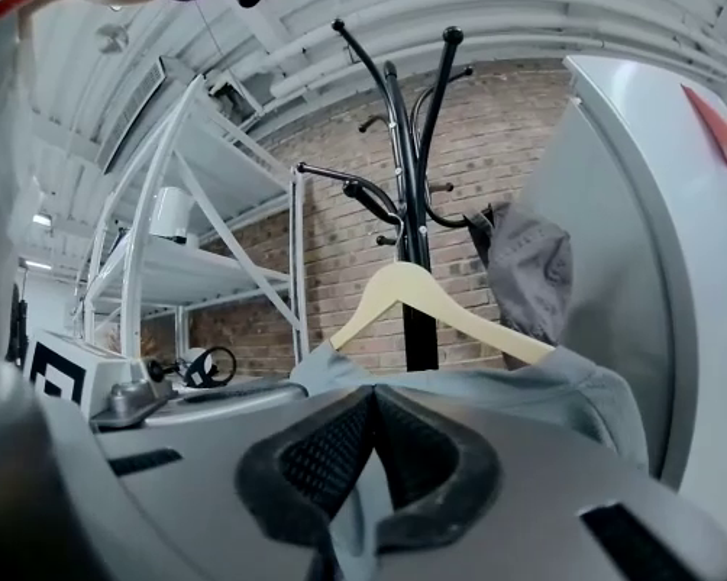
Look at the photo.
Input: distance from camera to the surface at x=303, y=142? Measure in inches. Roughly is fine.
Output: Approximately 43 inches
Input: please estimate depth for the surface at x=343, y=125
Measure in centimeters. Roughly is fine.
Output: Approximately 100 centimeters
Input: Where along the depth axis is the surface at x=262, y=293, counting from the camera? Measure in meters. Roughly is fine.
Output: Approximately 0.98 meters
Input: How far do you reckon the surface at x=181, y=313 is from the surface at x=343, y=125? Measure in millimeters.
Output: Approximately 1486 millimeters
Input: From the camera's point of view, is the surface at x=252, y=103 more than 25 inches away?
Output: Yep
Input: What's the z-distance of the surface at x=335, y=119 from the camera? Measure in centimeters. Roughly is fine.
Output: Approximately 103 centimeters
